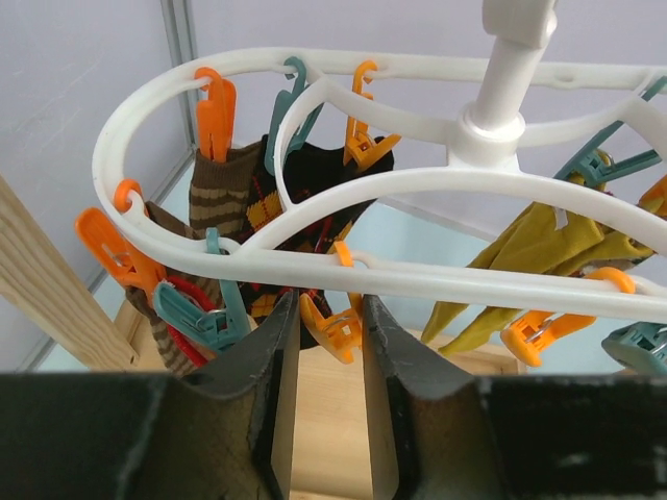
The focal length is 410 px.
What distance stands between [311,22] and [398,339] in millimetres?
588

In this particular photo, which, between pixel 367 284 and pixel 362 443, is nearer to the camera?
pixel 367 284

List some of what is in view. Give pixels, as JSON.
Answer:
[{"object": "striped sock", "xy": [219, 193]}, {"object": "hanger", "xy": [416, 279]}]

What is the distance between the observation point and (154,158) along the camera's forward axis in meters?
0.702

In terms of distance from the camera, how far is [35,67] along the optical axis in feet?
1.371

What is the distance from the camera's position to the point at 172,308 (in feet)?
0.507

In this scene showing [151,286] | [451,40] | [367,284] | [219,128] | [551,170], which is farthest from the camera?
[551,170]

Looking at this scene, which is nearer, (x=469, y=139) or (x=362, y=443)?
(x=469, y=139)

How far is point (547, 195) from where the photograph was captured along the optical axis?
147mm

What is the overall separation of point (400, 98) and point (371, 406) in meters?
0.615

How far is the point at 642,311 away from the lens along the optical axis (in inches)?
5.24

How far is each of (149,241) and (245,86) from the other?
2.106ft

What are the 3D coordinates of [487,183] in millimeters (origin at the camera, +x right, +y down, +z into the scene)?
(55, -26, 149)

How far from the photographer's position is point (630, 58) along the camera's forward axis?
1.586 ft

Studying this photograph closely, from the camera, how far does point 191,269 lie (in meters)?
0.138

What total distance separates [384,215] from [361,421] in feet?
1.235

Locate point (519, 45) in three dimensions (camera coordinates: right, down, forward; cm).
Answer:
(5.5, -6.3, 12.2)

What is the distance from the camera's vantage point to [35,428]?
31 millimetres
